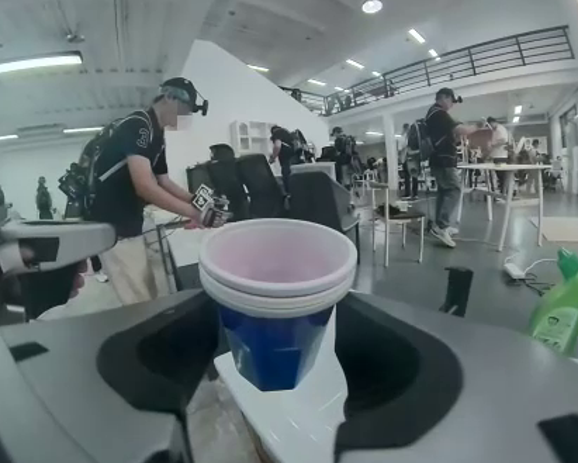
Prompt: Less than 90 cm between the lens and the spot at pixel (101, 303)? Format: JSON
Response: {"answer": false}

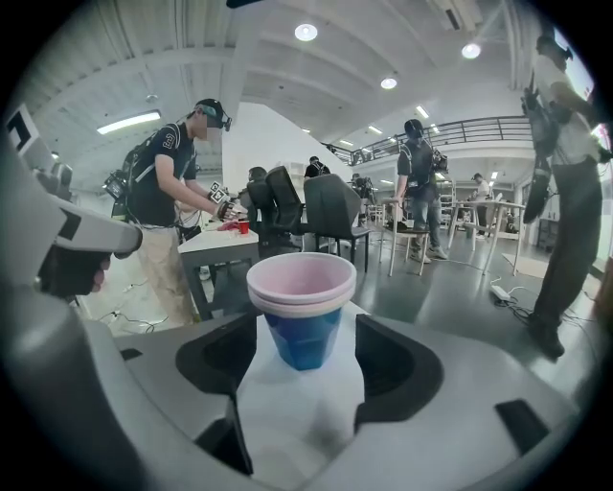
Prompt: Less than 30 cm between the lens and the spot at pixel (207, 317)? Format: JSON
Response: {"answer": false}

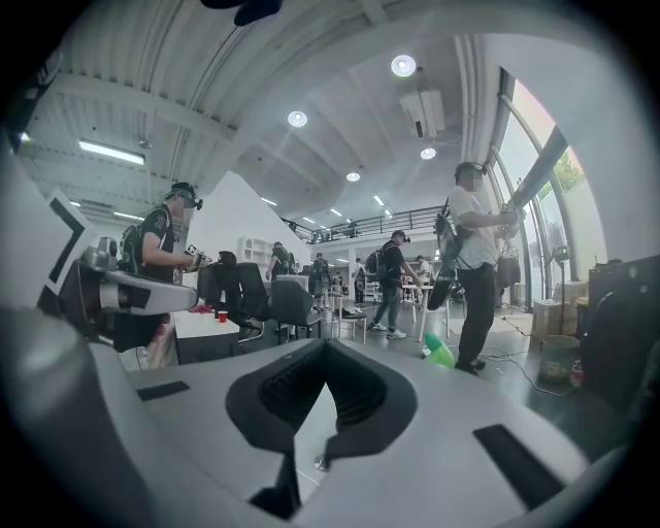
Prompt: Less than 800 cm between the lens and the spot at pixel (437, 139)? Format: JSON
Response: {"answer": true}

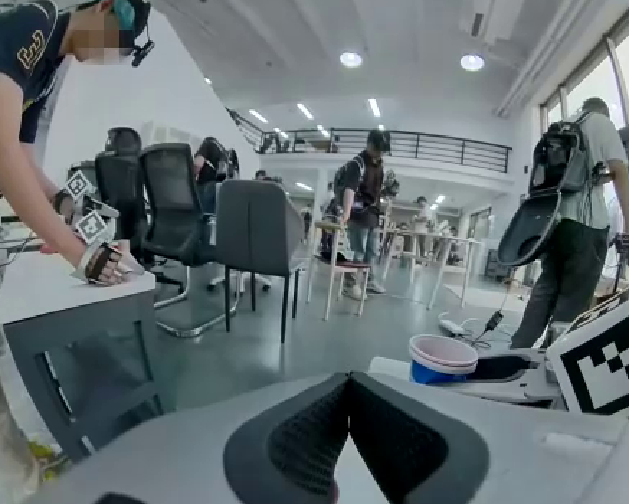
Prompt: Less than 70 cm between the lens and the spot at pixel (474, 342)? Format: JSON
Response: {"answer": false}

